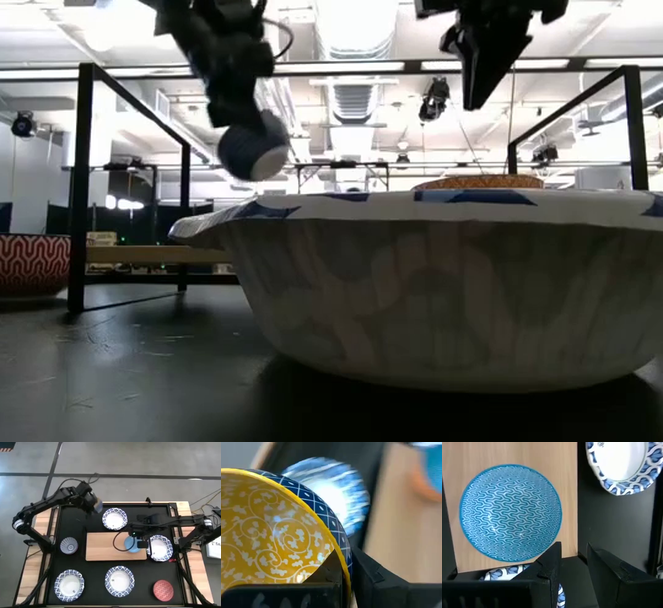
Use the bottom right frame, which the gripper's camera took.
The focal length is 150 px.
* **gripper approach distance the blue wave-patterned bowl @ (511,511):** 0.074 m
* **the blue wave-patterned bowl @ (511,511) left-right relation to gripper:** left
